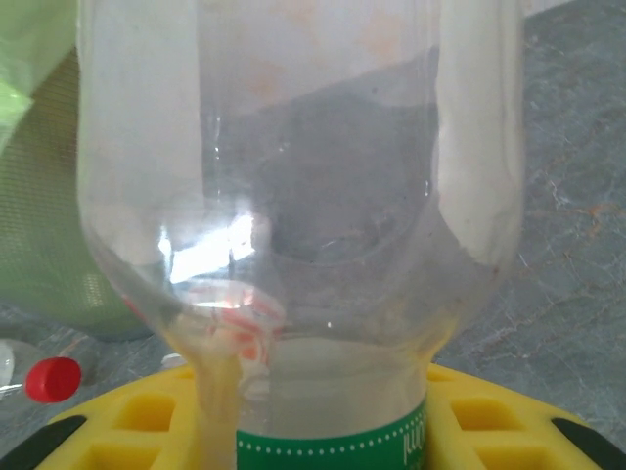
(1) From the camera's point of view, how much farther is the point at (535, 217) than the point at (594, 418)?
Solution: The point at (535, 217) is more remote from the camera than the point at (594, 418) by 7 cm.
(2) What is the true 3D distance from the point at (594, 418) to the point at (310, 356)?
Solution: A straight line from the point at (594, 418) to the point at (310, 356) would be 22 cm long.
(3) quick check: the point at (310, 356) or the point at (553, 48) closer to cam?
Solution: Comparing how far the point at (310, 356) and the point at (553, 48) are from the camera, the nearer is the point at (310, 356).
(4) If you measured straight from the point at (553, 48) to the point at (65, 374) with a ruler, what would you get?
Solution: Straight-line distance, the point at (553, 48) to the point at (65, 374): 50 cm.
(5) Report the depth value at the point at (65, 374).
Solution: The distance between the lens and the point at (65, 374) is 28 cm.
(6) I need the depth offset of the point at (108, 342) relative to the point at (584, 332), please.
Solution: Subtracting the depth of the point at (584, 332) from that of the point at (108, 342) gives 11 cm.
